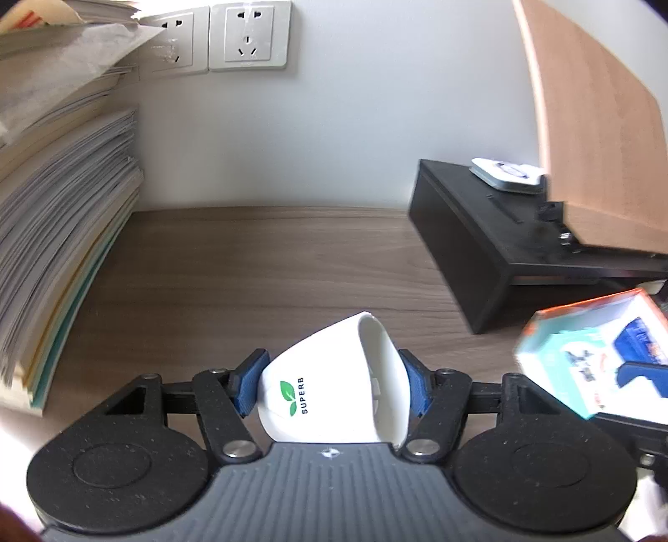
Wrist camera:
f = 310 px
What is the true 3D distance from the desk @ (267,267) to pixel (413,138)?
Answer: 9.1 in
dist pixel (123,279) to pixel (483,134)?
Answer: 17.5 in
I'm wondering how far pixel (399,288) is from pixel (340,271).
Answer: 2.2 in
Let me check the distance from pixel (317,156) to pixel (404,159).
Answer: 4.2 in
